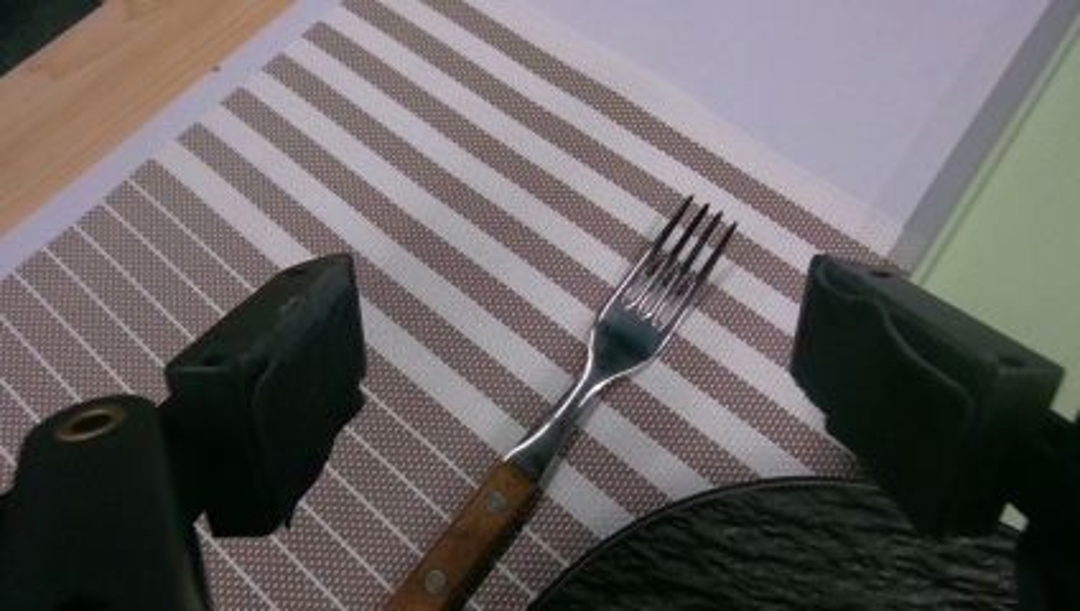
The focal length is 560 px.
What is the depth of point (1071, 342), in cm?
17.9
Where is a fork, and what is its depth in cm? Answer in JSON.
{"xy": [660, 286], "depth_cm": 19.4}
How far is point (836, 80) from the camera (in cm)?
22.2
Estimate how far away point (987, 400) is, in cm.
6.5
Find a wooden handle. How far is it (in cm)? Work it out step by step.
Position in the image: (459, 556)
Edges: (444, 534), (485, 567)
Size in the image = √((485 - 444)² + (567 - 534)²) = 53 px
True size ≈ 1.6 cm
Distance = focal length · true size / size in the image = 560 · 1.6 / 53 = 16.9 cm
